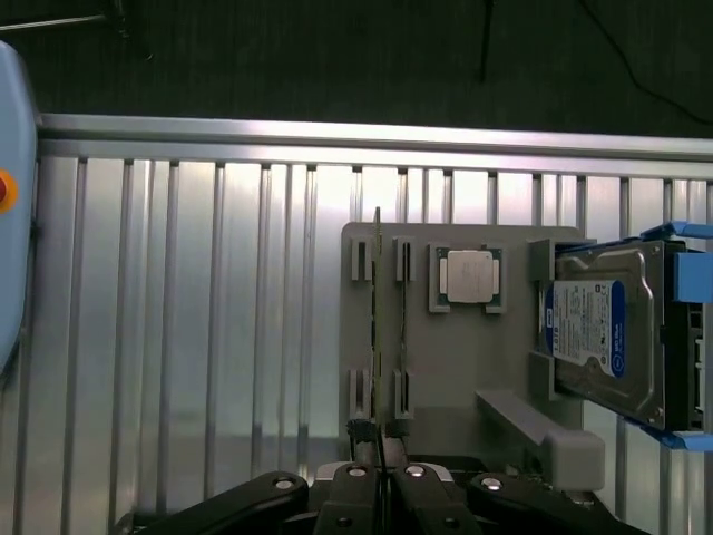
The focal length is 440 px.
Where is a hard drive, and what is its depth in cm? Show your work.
Location: (602, 323)
Edge pixels: (620, 242), (620, 414)
Size in pixels = 414 - 242 = 172 px
True size ≈ 10.2 cm
Depth = focal length * true size / size in pixels = 440 * 10.2 / 172 = 26.1 cm
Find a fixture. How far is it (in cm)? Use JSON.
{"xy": [446, 368], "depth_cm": 36.9}
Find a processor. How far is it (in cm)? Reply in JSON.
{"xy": [469, 275], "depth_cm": 35.9}
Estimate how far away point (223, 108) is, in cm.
124.5
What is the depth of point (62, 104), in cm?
122.6
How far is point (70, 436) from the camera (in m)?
0.369
